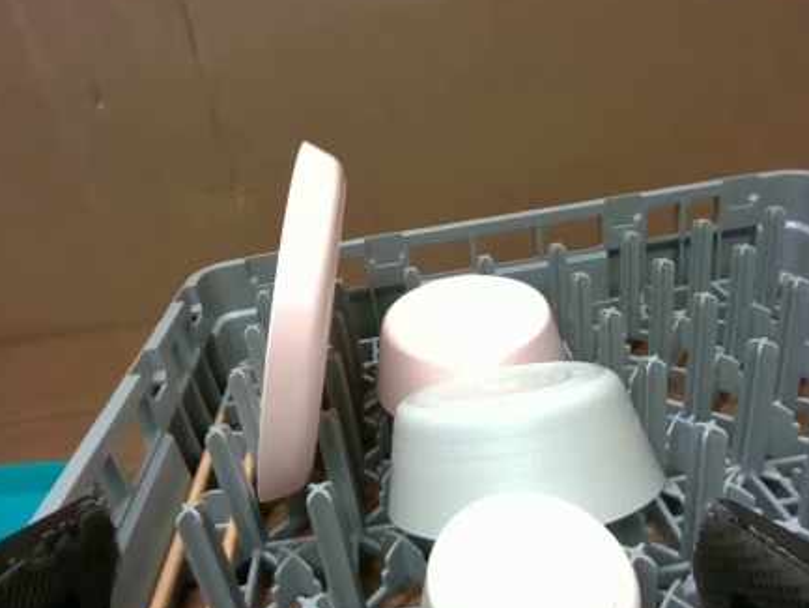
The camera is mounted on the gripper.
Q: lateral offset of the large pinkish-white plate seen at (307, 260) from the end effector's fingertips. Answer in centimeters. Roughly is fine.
4 cm left.
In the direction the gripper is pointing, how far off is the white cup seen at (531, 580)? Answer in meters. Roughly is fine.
0.04 m.
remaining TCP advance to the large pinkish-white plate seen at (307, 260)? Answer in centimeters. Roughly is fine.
16 cm.
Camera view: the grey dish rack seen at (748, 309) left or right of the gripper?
Right.
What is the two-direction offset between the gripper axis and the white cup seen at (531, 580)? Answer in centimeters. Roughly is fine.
3 cm right, 6 cm down.
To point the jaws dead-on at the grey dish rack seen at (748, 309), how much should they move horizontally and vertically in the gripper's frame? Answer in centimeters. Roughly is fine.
24 cm right, 10 cm down.
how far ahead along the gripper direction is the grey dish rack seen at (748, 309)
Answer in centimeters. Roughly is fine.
31 cm.
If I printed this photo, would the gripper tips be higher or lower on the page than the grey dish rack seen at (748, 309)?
Lower.
